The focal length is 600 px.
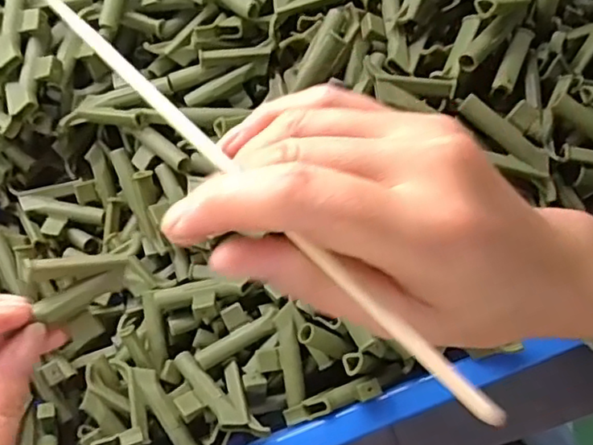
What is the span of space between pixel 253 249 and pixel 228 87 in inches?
7.75

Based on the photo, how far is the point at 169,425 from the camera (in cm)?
31.2

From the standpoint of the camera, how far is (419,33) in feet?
1.124

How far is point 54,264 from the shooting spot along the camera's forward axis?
0.236 m

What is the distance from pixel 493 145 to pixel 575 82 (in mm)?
60

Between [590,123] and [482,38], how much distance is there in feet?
0.233

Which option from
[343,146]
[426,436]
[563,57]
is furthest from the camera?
[426,436]

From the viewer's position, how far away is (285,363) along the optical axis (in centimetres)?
31.6

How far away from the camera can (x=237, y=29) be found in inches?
13.48

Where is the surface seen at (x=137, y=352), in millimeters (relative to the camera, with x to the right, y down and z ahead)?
(-89, 73, 329)

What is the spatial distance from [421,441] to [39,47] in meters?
0.332

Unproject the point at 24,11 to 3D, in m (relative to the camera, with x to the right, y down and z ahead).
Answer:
(-0.153, -0.118, 0.340)

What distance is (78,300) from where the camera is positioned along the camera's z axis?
0.243 m

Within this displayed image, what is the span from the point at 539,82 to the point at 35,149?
30.1cm

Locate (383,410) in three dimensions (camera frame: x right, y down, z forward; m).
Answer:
(0.045, 0.098, 0.308)

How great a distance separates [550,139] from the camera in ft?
1.039

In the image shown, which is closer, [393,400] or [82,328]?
[82,328]

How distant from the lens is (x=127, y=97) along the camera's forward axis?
35.2 centimetres

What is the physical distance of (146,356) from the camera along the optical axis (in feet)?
1.082

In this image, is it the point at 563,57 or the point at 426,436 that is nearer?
the point at 563,57

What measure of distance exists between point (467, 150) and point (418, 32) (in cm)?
18.3

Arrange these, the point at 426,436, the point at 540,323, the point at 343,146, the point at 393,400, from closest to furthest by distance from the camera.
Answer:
1. the point at 343,146
2. the point at 540,323
3. the point at 393,400
4. the point at 426,436

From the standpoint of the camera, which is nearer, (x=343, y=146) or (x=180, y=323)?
(x=343, y=146)
